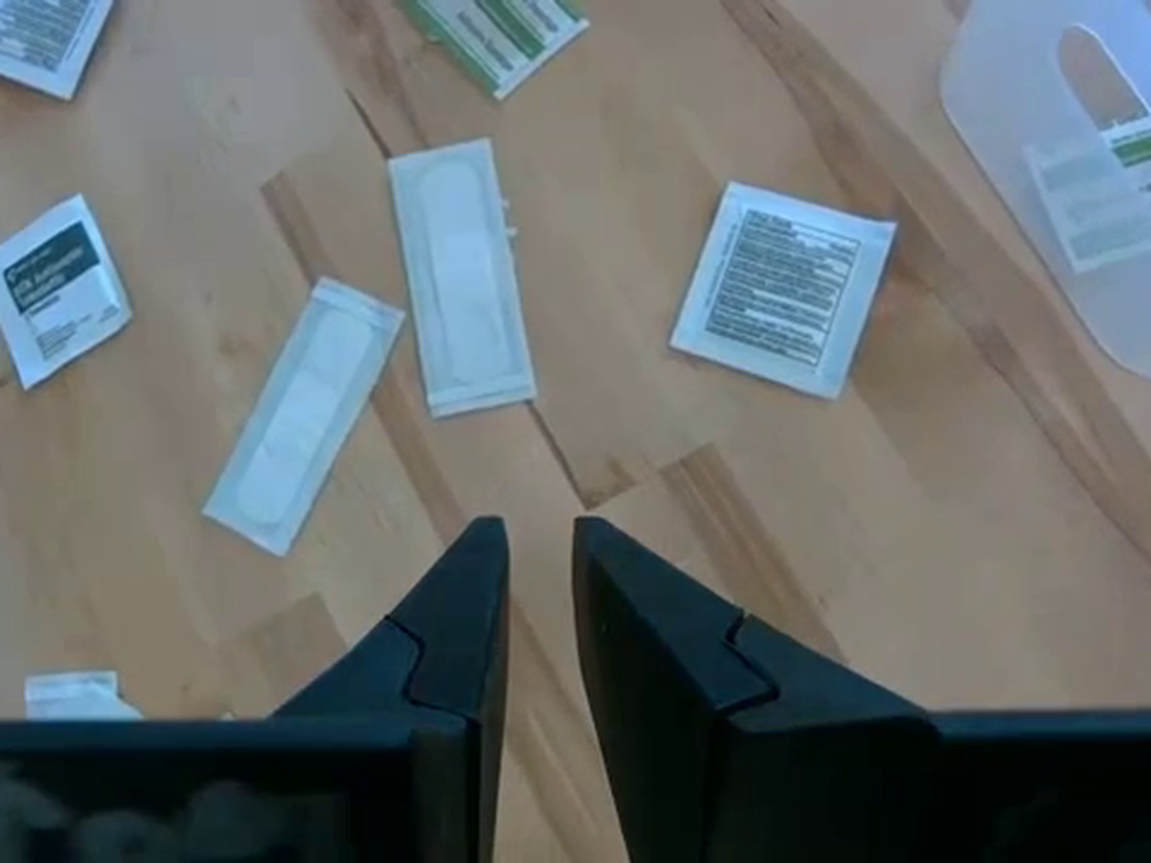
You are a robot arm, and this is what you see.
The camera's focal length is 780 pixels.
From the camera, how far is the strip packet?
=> 256 mm
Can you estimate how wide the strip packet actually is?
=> 36 mm
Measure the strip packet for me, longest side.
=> 91 mm
